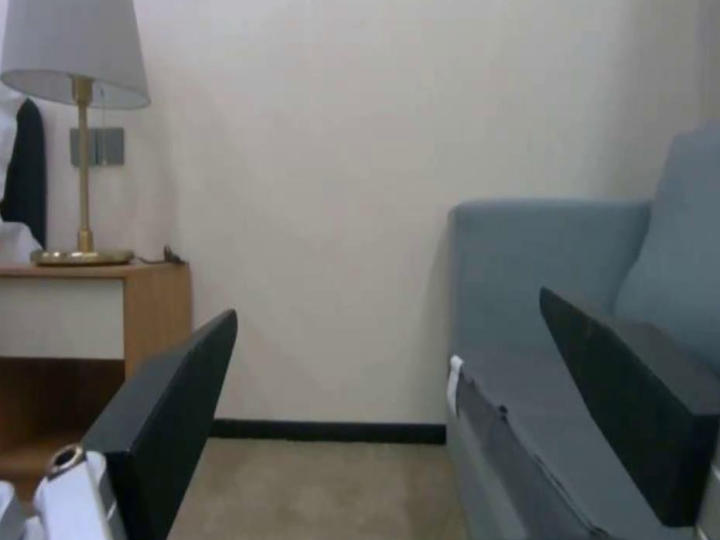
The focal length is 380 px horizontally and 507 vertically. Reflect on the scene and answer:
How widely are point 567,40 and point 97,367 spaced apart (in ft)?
5.450

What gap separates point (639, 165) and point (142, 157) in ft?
5.124

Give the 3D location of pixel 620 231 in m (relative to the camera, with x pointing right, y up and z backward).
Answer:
(0.676, 0.074, -0.980)

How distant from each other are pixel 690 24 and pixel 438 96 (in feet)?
2.521

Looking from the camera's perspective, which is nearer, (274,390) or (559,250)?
(559,250)

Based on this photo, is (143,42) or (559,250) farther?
(143,42)

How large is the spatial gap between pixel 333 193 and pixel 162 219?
558mm

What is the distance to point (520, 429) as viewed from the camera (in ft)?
1.605

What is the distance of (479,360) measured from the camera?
81.4 cm

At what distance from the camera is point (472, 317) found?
102.3cm

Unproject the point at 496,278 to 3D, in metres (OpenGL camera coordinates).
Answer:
(0.364, -0.018, -1.019)

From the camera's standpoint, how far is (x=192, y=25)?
1190 mm

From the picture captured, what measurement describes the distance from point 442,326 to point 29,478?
1140mm

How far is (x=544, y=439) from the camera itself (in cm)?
46.3

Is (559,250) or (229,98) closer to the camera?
(559,250)

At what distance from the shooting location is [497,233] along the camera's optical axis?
40.36 inches

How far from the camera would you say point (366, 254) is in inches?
47.34

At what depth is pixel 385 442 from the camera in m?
1.219

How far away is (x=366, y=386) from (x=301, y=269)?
350mm

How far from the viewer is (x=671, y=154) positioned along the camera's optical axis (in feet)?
3.088

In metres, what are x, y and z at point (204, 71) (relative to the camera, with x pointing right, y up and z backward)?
(-0.494, 0.472, -1.196)
